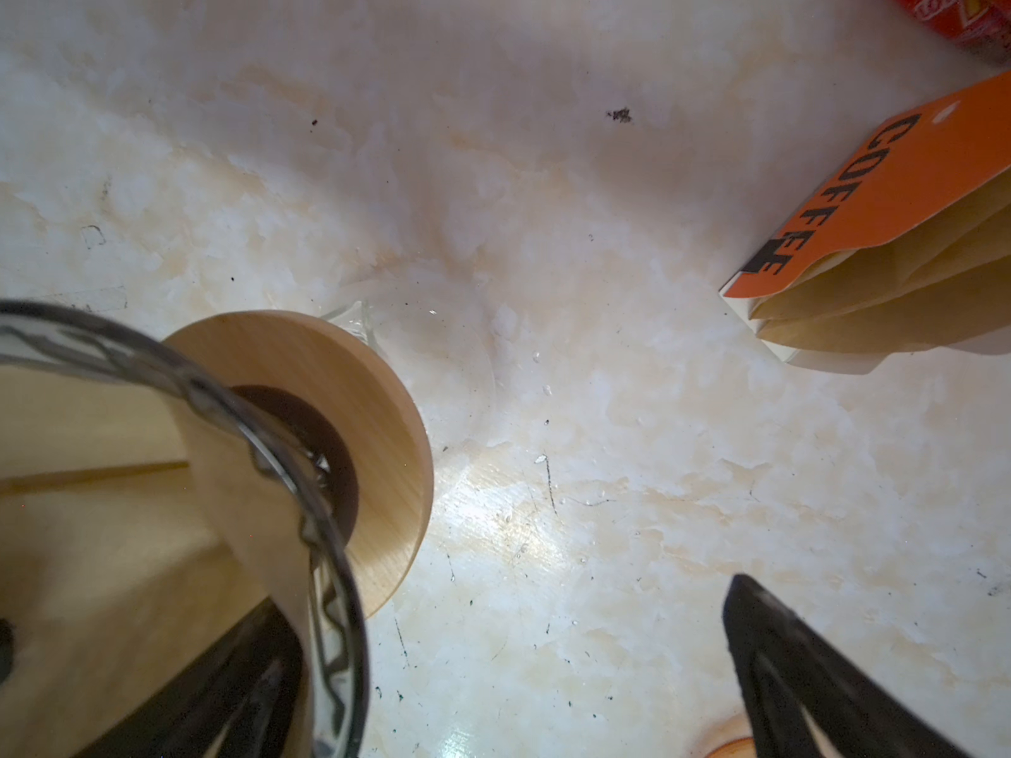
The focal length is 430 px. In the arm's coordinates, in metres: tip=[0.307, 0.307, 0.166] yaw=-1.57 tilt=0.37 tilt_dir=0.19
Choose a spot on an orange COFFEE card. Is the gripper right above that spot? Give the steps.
Orange COFFEE card: pixel (943, 160)
Where the gripper would land: (529, 422)
Gap right in the image ≈ 0.150 m
Gap up in the image ≈ 0.111 m
Image right, in the arm's axes = (cos(yaw), sin(yaw)) = (cos(-1.57), sin(-1.57)) = (0.001, -1.000)
Image up, in the arm's axes = (-sin(yaw), cos(yaw)) = (1.000, 0.001)
Move = gap right × image right + gap up × image up = 0.150 × (0.001, -1.000) + 0.111 × (1.000, 0.001) = (0.111, -0.150) m
Target = tip + move = (0.307, 0.307) + (0.111, -0.150) = (0.418, 0.157) m
Length of the move = √(0.111² + (-0.150)²) = 0.187 m
Lined up (within 0.02 m)? 0.187 ≥ 0.02, so no
